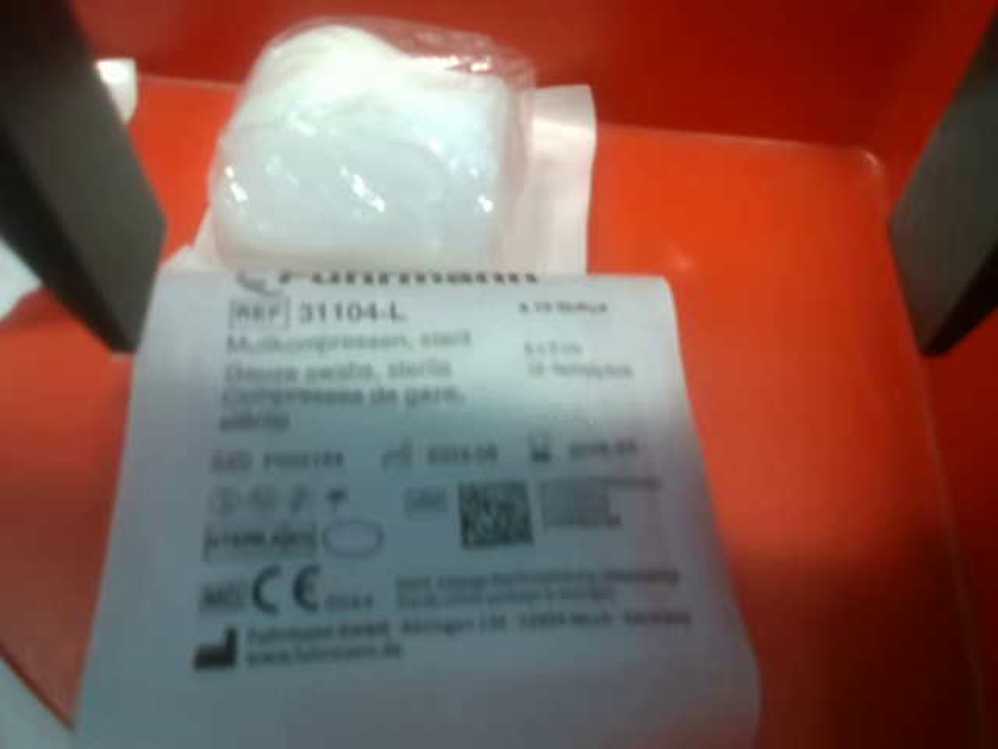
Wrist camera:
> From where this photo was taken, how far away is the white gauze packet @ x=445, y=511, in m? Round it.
0.11 metres.
